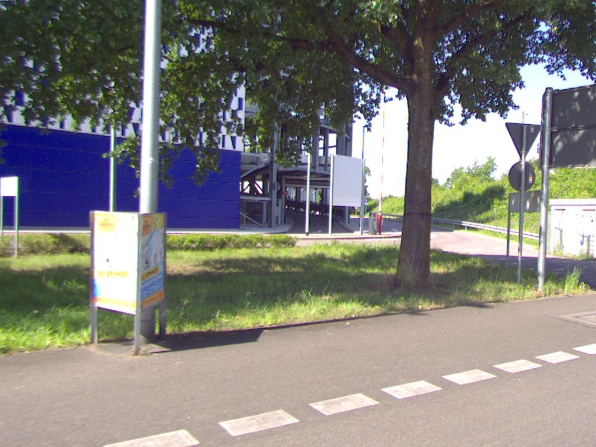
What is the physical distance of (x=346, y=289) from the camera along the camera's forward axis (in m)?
10.9

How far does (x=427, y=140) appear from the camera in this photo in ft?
36.1

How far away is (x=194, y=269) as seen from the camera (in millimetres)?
15021

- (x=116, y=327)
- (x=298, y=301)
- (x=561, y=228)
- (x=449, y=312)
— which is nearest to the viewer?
(x=116, y=327)

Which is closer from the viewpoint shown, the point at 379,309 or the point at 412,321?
the point at 412,321

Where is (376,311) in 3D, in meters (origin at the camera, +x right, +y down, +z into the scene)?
(1.13, 1.21, 8.24)

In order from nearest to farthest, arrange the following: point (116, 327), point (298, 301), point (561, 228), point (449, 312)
point (116, 327)
point (449, 312)
point (298, 301)
point (561, 228)

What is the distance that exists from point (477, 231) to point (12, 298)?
36.8 meters

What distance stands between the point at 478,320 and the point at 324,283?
16.3 ft

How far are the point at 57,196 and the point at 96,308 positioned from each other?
86.2 feet

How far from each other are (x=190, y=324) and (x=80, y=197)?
85.4ft

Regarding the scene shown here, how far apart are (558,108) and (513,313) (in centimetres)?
435

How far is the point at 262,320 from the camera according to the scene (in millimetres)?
7064

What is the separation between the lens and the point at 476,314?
25.7 ft

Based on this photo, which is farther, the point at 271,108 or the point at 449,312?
the point at 271,108

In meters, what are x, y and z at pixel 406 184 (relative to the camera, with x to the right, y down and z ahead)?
(2.14, -0.73, 11.17)

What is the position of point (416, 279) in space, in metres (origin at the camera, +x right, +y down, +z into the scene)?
(2.28, 1.02, 10.88)

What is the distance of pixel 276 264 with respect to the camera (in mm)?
16312

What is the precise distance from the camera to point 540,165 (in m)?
10.4

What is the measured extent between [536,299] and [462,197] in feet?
223

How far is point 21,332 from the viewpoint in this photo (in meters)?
6.39

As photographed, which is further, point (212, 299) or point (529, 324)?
point (212, 299)

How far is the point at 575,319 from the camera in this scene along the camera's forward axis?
7704 millimetres
